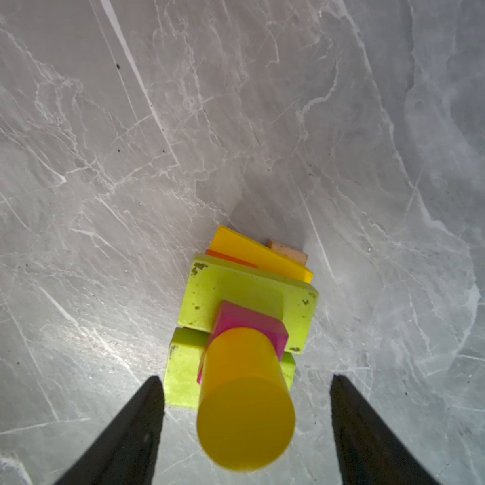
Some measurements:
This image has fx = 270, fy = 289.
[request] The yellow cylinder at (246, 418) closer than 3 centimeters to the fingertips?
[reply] Yep.
